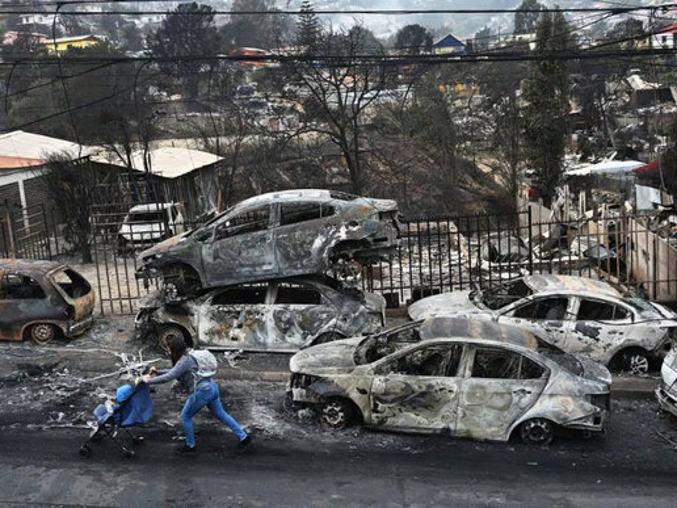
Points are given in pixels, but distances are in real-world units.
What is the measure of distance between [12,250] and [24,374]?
23.1 feet

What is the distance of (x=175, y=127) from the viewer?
4478cm

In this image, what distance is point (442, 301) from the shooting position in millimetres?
12296

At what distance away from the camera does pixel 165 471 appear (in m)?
7.74

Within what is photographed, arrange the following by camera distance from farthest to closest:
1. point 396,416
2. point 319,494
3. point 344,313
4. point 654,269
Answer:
point 654,269, point 344,313, point 396,416, point 319,494

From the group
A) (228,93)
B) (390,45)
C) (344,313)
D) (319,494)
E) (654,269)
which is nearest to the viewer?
(319,494)

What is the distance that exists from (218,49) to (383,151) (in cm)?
3206

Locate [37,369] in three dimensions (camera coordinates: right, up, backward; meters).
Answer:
(-4.44, -1.70, -11.18)

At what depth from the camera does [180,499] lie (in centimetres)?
717

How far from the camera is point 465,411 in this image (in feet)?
28.2

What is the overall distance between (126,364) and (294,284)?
2826 millimetres

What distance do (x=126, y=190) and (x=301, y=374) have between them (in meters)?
18.6

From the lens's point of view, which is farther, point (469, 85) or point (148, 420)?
point (469, 85)

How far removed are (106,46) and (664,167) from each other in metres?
46.2

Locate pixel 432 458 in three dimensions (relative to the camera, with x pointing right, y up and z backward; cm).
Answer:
(101, -220, -824)

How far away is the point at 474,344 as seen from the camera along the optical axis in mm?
8700

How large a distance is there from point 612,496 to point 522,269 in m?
8.89

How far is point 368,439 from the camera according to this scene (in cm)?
873

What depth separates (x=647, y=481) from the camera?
25.6 feet

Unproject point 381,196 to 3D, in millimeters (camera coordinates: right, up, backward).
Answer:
(1750, 2373, -31394)

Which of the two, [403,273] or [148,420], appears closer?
[148,420]

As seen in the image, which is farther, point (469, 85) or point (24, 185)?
point (469, 85)

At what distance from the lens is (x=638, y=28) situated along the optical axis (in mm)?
44808
